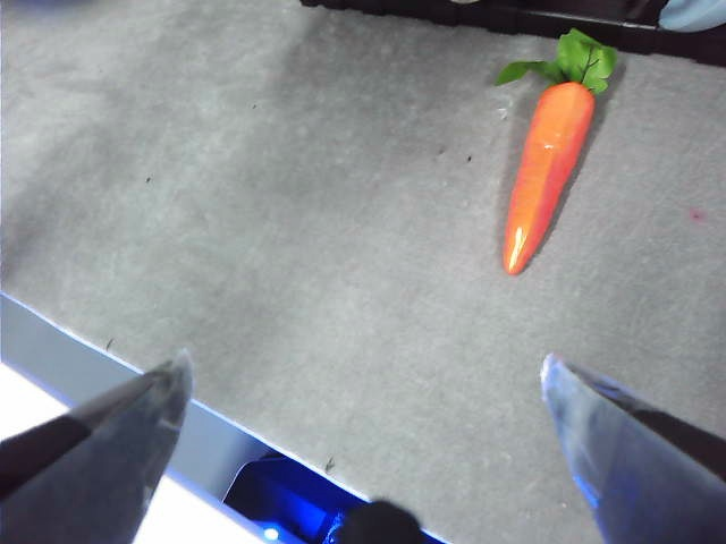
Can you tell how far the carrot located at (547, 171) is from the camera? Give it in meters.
0.345 meters

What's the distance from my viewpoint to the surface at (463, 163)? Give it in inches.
15.7 inches

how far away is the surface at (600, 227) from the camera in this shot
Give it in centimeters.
35.1 centimeters

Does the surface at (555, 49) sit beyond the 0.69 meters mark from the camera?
no

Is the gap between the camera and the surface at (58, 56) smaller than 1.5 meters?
yes

